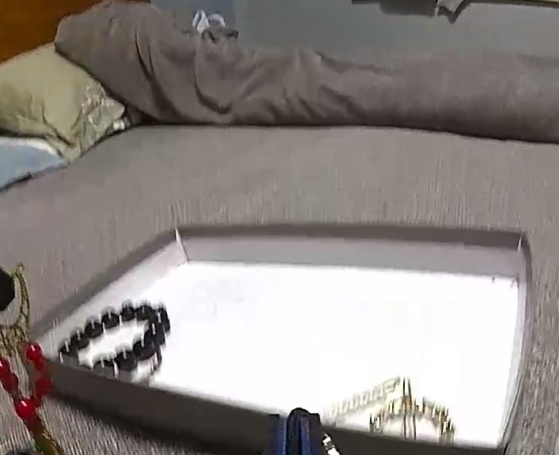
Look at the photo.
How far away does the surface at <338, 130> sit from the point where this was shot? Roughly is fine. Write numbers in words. eighty-six centimetres
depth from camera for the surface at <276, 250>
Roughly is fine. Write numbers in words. thirty-nine centimetres
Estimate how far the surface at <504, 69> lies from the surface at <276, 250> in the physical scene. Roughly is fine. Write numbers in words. sixty-six centimetres
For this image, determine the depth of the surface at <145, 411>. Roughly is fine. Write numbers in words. twenty-two centimetres
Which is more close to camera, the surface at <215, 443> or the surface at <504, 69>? the surface at <215, 443>
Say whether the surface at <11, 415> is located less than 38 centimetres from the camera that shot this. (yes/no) yes
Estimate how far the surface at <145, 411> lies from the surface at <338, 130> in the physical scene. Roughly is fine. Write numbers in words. seventy-one centimetres
